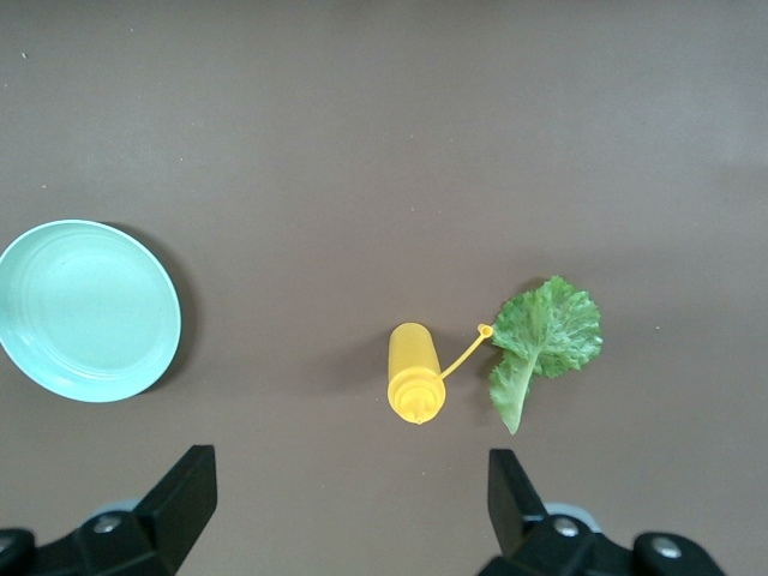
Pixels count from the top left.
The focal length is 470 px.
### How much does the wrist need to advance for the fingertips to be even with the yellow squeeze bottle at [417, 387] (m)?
0.202 meters

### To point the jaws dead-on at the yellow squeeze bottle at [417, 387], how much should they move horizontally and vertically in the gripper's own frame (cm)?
3.6 centimeters right, 4.1 centimeters down

